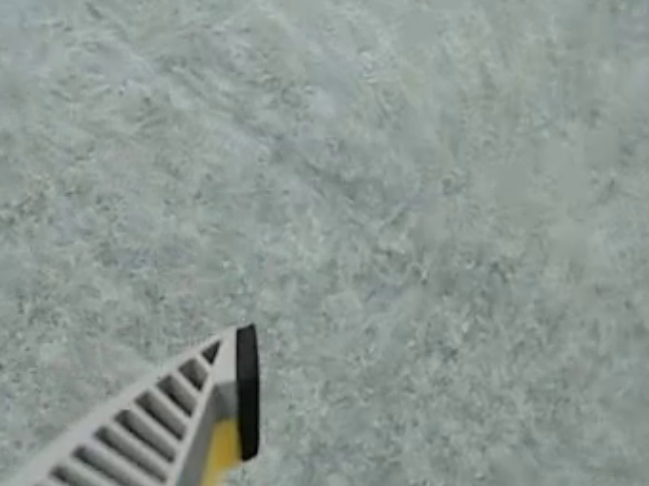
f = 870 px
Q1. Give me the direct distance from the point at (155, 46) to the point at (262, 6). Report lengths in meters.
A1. 0.048

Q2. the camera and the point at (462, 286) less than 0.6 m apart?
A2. yep

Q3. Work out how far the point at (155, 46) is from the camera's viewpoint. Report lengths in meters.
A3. 0.327

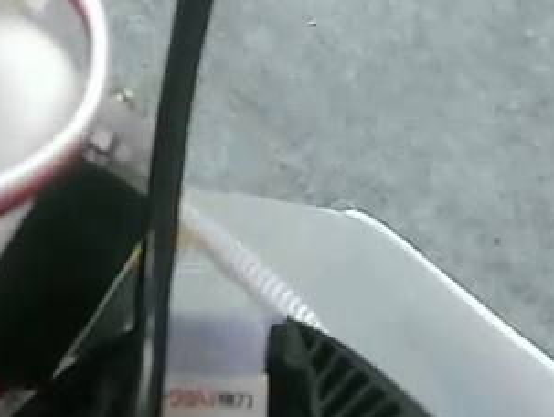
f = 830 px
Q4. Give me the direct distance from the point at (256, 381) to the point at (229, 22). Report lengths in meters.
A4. 0.259

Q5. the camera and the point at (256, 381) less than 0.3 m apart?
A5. yep

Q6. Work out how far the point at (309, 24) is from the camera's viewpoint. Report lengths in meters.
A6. 0.360

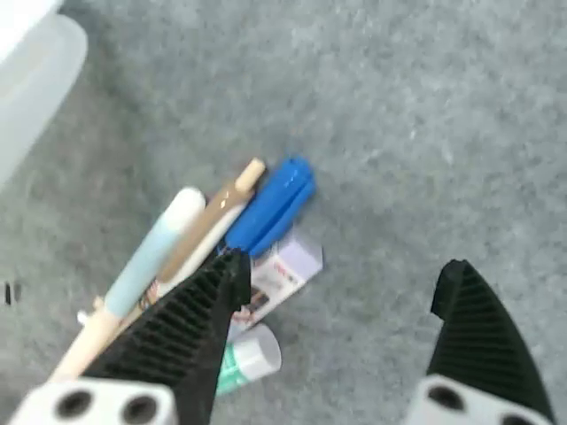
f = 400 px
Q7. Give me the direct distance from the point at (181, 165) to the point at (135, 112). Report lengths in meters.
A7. 0.023

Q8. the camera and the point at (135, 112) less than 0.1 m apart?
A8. nope

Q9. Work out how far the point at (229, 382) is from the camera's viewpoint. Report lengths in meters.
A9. 0.163

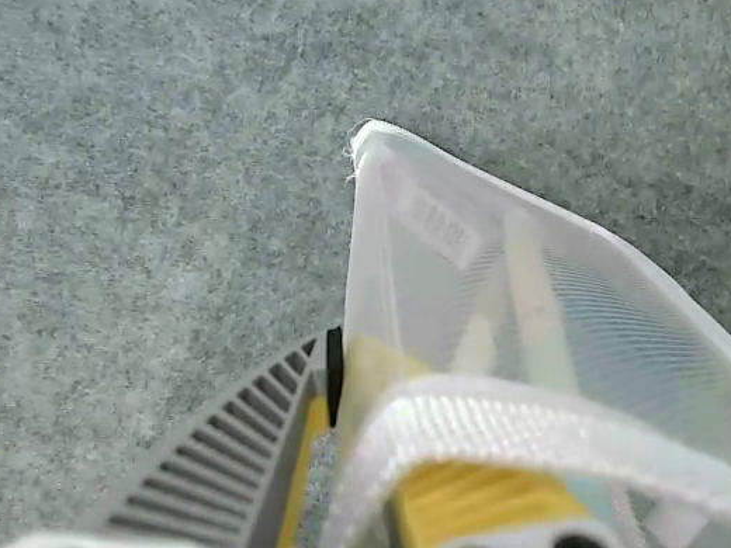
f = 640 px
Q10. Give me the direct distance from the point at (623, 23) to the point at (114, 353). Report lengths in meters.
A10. 0.261

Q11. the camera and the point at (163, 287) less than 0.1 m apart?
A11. nope

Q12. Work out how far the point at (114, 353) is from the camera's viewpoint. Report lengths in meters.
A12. 0.268

